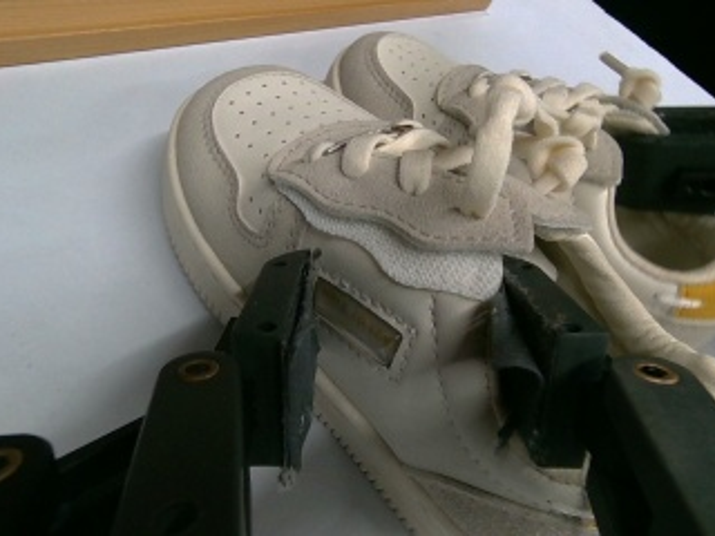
### between the spot at (626,463) and the spot at (41,106) which is further from camera
Reply in plain English.
Between the spot at (626,463) and the spot at (41,106), the more distant from the lens is the spot at (41,106).

### Measure the straight-line distance from the spot at (407,286) to the spot at (41,106). Use cm. No need to be exact. Reply in plain English.
The distance from the spot at (407,286) to the spot at (41,106) is 14 centimeters.

### Depth reading at the spot at (407,286), in cm? No need to be exact. Reply in plain English.
The picture puts the spot at (407,286) at a depth of 9 centimeters.

### How much distance separates the camera from the spot at (669,249), in cm? No need to be exact. Reply in plain English.
From where the picture was taken, the spot at (669,249) is about 15 centimeters away.

### Give me the direct distance from the spot at (392,135) to the spot at (669,249). Use cm. No need to be exact. Reply in plain English.
The spot at (392,135) and the spot at (669,249) sit about 10 centimeters from each other.

### Now determine: the spot at (59,186) or the spot at (392,135), which is farther from the camera? Reply in plain English.
Of the spot at (59,186) and the spot at (392,135), the one farther from the camera is the spot at (59,186).

### Next, the distance between the spot at (626,463) and the spot at (74,345). Use cm. No need to be exact. Reply in plain English.
The 3D distance between the spot at (626,463) and the spot at (74,345) comes to 12 centimeters.

### Could you estimate how far the spot at (74,345) is from the camera, in cm? No need to be exact. Reply in plain English.
The spot at (74,345) lies at roughly 12 centimeters from the camera.

